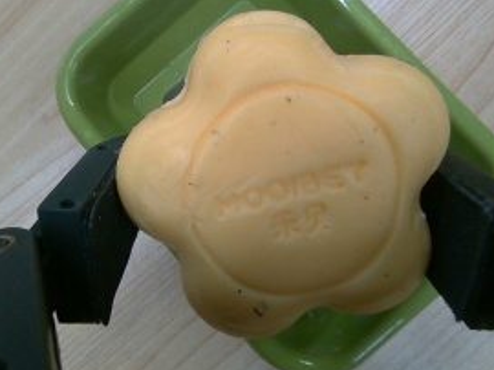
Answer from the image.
Q: How about the orange flower-shaped soap bar, does it exceed 10 centimetres across?
1. No
2. Yes
A: 1
Q: Estimate depth: the orange flower-shaped soap bar.
1. 12 centimetres
2. 6 centimetres
A: 2
